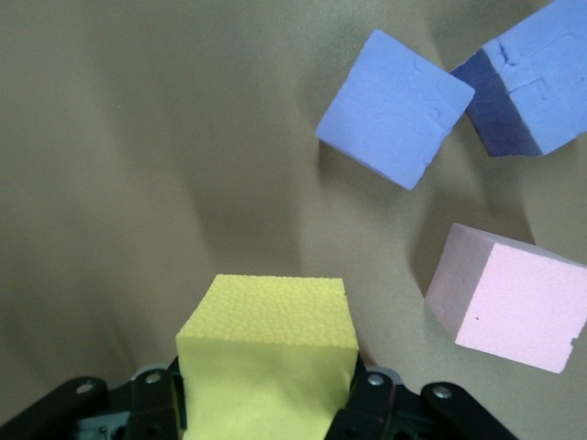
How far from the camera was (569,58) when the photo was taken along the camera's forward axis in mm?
167

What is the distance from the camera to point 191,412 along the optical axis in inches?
4.69

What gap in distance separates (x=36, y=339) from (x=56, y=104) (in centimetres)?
19.3

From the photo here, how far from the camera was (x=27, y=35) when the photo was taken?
0.25m

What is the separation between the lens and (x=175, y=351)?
0.931 ft

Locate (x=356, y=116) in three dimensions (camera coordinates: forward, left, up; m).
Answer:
(0.181, -0.031, 0.055)

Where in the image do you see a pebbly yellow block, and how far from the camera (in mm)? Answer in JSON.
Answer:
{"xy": [266, 348], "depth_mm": 113}

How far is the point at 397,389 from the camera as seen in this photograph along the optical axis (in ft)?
0.37

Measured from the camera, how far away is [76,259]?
27.7 centimetres

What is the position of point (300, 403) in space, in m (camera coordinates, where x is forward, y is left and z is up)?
(0.117, -0.001, -0.060)

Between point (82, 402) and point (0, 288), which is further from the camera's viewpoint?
point (0, 288)

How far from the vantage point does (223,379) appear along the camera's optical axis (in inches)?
4.55

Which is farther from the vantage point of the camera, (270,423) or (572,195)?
(572,195)

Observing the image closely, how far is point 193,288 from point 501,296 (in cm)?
20.6

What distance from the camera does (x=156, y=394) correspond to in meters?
0.10

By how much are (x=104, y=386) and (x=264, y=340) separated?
0.166ft

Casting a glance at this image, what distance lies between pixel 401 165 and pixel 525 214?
117 millimetres
